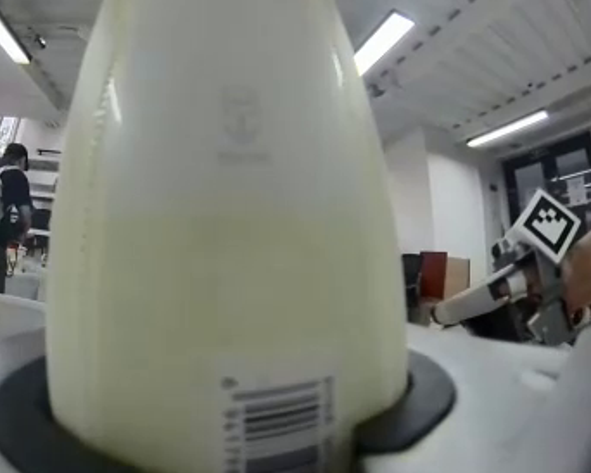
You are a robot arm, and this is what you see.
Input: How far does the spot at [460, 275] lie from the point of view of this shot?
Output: about 138.2 inches
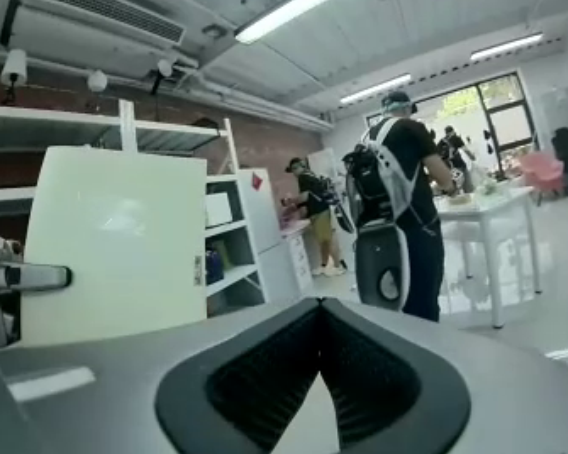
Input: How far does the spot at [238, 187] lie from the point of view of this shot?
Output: about 93.7 inches
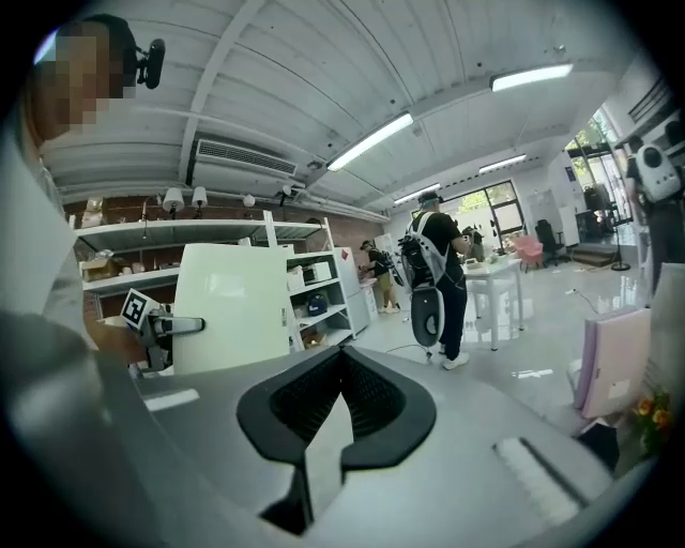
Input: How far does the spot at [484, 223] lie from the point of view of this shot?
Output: about 154.3 inches
